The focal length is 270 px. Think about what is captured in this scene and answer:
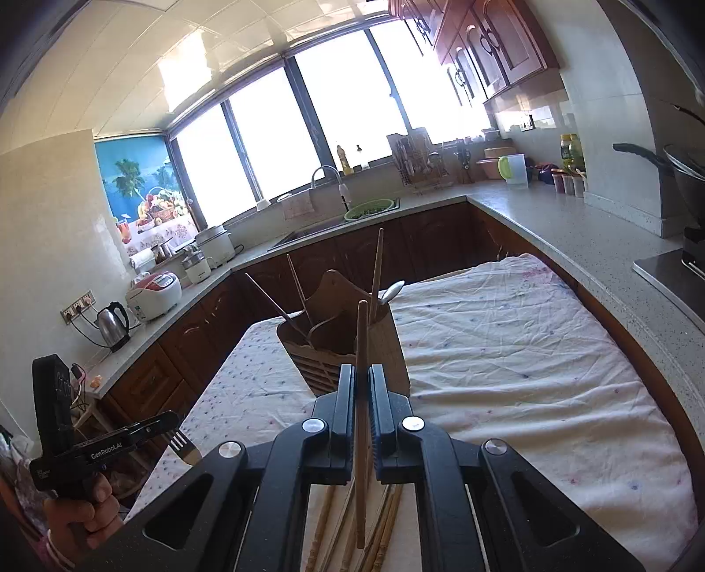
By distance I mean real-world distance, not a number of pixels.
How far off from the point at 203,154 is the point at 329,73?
131.0 centimetres

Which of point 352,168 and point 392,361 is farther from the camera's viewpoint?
point 352,168

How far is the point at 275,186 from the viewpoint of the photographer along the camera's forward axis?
202.3 centimetres

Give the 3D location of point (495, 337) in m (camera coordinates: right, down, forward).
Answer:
(0.216, 0.056, 0.385)

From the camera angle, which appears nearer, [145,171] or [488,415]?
[488,415]

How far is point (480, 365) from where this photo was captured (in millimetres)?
350

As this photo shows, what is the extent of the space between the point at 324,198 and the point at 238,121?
3.683ft

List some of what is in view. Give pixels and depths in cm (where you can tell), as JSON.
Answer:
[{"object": "kettle", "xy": [114, 325]}, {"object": "metal fork", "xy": [182, 444], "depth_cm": 20.4}]

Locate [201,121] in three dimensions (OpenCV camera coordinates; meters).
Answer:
(-1.417, -1.640, 1.740)

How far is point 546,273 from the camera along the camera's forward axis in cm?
47.5

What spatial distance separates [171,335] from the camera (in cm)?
105.0

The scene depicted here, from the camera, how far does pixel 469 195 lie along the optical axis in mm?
1141

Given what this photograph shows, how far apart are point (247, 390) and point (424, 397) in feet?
1.11

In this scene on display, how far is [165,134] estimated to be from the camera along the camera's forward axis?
1723 millimetres

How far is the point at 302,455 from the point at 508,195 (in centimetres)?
119.9

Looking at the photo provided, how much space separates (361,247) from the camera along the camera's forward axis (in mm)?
1395

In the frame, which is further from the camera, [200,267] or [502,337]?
[200,267]

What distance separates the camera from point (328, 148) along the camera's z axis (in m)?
1.81
